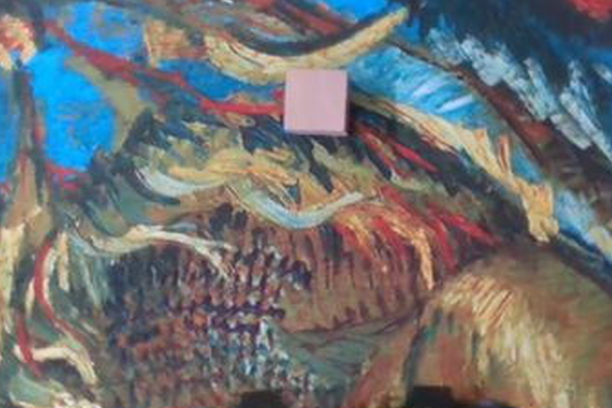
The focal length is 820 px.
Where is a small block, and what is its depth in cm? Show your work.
Location: (316, 86)
Opposite edges: (315, 134), (317, 69)
Size in pixels = √((317 − 315)² + (134 − 69)²) = 65 px
Actual size ≈ 3.1 cm
Depth = focal length × actual size / size in pixels = 820 × 3.1 / 65 = 39.1 cm
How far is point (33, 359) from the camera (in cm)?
42.2
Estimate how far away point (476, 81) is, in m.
0.418
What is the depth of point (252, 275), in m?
0.419
